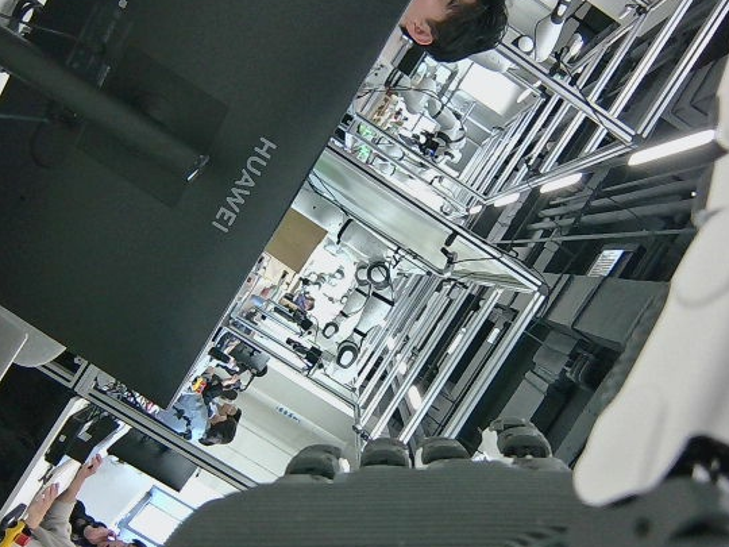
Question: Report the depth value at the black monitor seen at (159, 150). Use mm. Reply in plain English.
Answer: From the lens, the black monitor seen at (159, 150) is about 586 millimeters away.

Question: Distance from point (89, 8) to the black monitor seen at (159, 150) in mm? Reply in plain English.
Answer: The distance separating the black monitor seen at (159, 150) and point (89, 8) is roughly 195 millimeters.

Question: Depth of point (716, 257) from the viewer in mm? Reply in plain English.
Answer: Point (716, 257) lies at roughly 154 millimeters from the camera.

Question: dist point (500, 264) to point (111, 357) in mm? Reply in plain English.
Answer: Straight-line distance, point (500, 264) to point (111, 357): 1675 millimeters.

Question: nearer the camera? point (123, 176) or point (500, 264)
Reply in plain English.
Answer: Between point (123, 176) and point (500, 264), the lens is nearest to point (123, 176).

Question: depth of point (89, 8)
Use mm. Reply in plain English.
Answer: Along the camera's viewing axis, point (89, 8) is 655 millimeters out.

